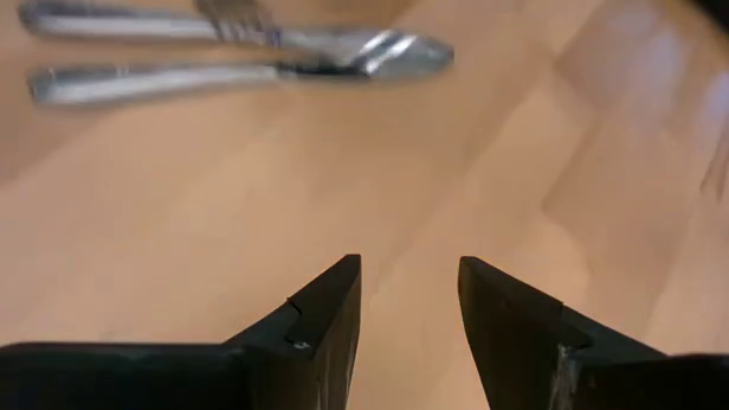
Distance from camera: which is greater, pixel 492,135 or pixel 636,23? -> Between pixel 492,135 and pixel 636,23, the object deeper in the scene is pixel 636,23.
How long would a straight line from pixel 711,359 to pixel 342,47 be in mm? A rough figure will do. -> Straight-line distance, pixel 711,359 to pixel 342,47: 219 mm.
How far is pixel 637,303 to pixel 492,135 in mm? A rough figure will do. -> Pixel 637,303 and pixel 492,135 sit about 133 mm from each other.
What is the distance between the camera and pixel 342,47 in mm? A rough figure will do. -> Relative to the camera, pixel 342,47 sits at a depth of 221 mm.
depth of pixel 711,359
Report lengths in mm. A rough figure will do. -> Pixel 711,359 sits 34 mm from the camera.
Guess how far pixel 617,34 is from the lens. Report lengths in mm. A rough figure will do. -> From where the picture was taken, pixel 617,34 is about 309 mm away.
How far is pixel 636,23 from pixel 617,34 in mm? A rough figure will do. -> distance from pixel 636,23 to pixel 617,34 is roughly 33 mm
